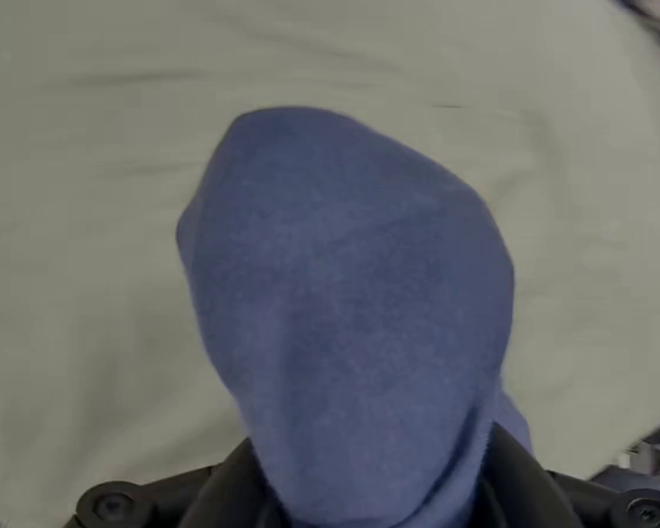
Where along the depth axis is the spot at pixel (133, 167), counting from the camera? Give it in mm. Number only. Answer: 208
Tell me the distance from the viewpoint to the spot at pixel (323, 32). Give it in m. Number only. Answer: 0.252
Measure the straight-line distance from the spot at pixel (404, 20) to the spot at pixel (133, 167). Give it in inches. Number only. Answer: 11.2
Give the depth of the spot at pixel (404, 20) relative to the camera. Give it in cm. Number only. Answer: 27.2
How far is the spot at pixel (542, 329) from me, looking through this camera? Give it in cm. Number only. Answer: 22.6
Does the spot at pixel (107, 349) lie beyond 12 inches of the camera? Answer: No.
